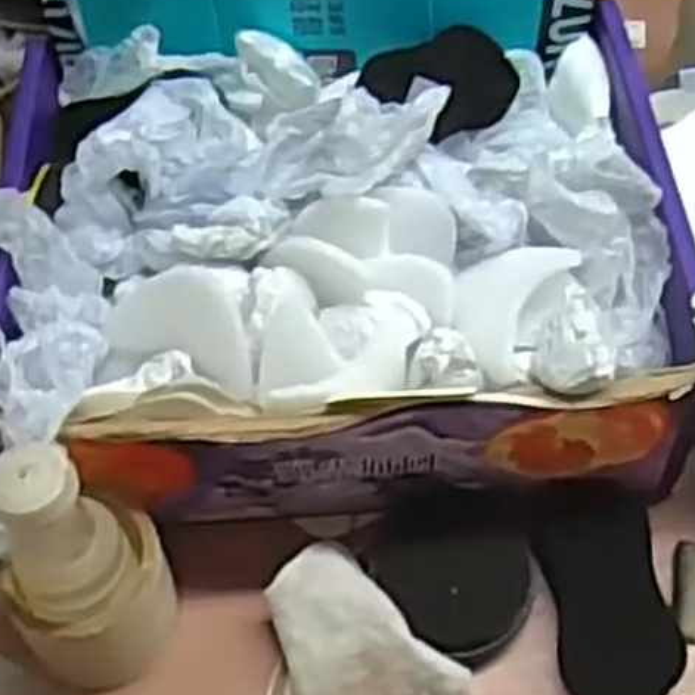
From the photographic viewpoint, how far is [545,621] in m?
0.684

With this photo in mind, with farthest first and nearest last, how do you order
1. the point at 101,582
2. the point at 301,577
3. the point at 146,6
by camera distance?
the point at 146,6 > the point at 301,577 > the point at 101,582

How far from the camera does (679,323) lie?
0.640 metres

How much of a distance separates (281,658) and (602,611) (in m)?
0.184

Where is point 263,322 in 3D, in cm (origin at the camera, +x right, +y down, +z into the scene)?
(-4.6, -1.4, 63.1)

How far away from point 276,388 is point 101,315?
110mm

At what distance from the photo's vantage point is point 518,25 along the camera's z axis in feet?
2.492

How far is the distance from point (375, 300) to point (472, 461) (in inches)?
4.25

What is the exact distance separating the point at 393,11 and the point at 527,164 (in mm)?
158

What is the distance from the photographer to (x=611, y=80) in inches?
29.28

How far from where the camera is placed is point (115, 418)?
0.609 m

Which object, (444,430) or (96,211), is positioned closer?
(444,430)

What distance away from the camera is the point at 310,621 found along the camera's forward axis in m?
0.658

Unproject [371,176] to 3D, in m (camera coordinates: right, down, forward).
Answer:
(0.013, -0.093, 0.625)

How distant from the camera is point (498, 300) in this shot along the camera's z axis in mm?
641

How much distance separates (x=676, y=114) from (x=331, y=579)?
1.365ft

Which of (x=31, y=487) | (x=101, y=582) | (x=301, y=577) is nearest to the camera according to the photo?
(x=31, y=487)

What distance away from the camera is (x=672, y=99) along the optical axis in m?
0.816

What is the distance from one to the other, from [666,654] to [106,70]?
50.5cm

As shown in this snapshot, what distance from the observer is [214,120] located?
2.272 ft

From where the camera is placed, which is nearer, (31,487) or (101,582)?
(31,487)

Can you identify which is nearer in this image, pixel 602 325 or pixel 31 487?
pixel 31 487

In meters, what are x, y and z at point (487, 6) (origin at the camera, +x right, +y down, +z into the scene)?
(0.092, -0.222, 0.744)
